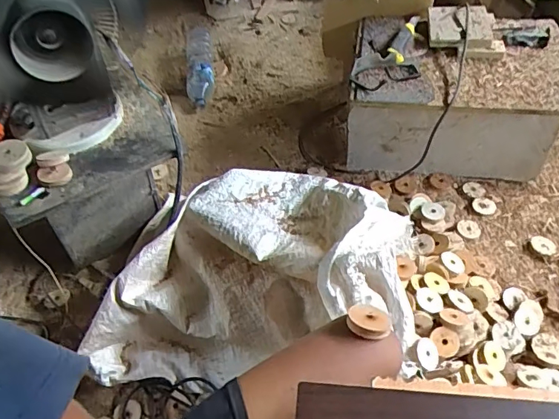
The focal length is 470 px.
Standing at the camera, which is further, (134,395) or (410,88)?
(410,88)

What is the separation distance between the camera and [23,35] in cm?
62.5

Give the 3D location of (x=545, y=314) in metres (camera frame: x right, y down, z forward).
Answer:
(0.541, 0.213, 0.948)

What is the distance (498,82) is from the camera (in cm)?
102.6

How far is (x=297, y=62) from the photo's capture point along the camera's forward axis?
1638mm

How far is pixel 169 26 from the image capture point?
6.403 feet

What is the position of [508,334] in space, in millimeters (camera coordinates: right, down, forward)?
(434, 237, 886)

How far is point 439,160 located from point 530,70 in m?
0.29

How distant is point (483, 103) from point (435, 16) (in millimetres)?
325

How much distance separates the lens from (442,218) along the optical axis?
1.08 metres

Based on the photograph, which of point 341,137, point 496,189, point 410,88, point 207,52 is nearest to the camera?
point 410,88

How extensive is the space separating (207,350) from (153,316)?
4.96 inches

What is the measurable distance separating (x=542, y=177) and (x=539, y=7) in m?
0.57

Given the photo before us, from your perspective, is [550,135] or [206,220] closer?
[206,220]

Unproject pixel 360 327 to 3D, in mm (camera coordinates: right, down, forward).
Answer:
(94, 136, 539)

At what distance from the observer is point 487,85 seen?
3.359 ft

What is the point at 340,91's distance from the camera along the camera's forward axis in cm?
151.9

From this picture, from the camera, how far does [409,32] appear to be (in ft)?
3.75

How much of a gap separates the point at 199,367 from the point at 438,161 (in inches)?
30.27

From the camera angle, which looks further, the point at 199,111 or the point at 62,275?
the point at 199,111

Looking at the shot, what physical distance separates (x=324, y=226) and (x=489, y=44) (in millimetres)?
615

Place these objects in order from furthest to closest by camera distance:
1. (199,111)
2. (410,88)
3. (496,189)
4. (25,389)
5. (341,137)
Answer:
(199,111) → (341,137) → (496,189) → (410,88) → (25,389)

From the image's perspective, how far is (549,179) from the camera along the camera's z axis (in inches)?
47.14
